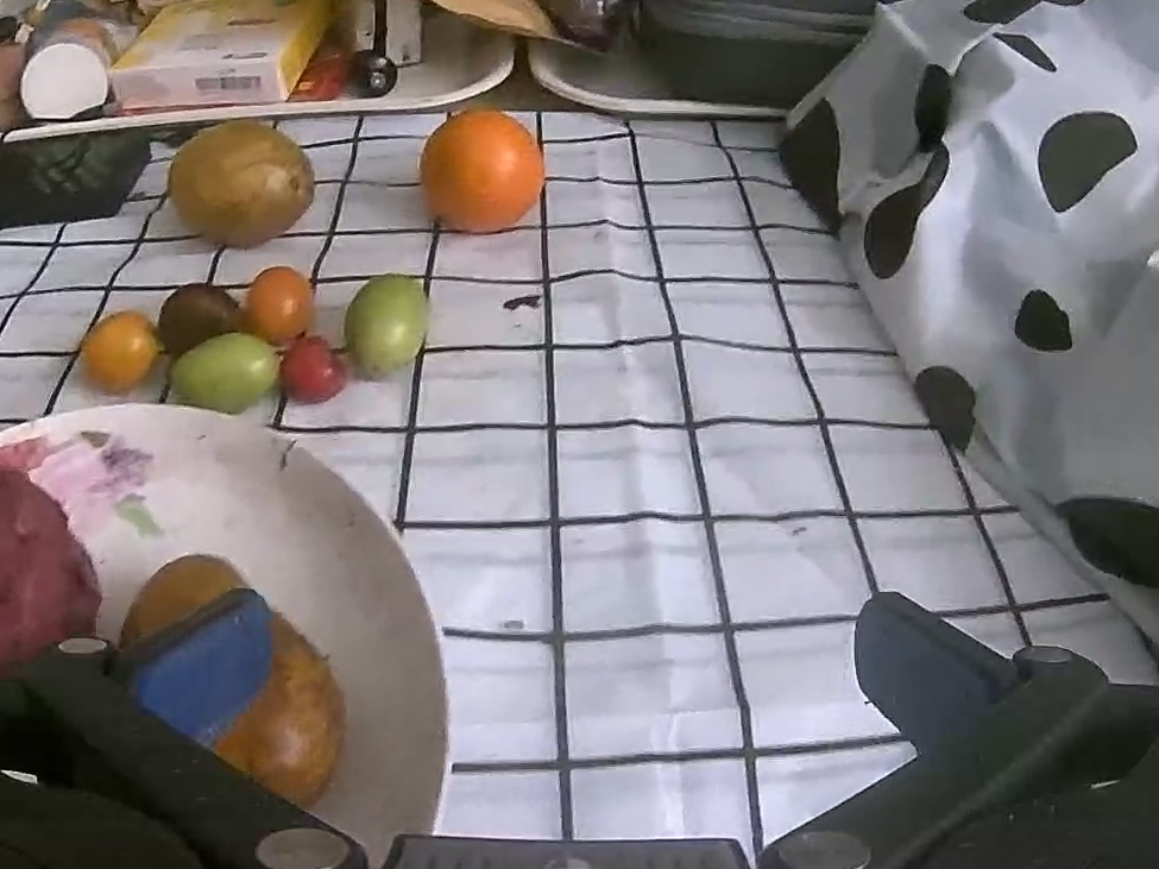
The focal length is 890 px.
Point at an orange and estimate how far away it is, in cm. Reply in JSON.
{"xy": [482, 169], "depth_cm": 35.1}
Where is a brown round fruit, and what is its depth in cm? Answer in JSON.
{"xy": [197, 314], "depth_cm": 29.5}
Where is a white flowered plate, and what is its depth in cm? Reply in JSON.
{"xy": [151, 486], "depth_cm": 25.0}
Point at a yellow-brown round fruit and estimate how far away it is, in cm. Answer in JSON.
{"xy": [237, 180], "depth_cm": 33.8}
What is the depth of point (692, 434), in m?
0.294
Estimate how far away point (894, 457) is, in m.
0.290
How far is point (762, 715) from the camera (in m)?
0.218
